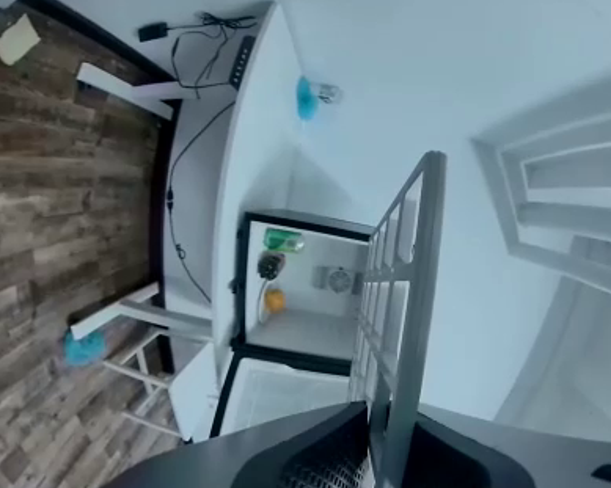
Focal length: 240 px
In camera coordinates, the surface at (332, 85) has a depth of 919 millimetres.
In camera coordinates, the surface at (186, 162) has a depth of 1205 millimetres.
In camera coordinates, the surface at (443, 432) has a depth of 54 millimetres.
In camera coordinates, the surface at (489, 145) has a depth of 909 millimetres.
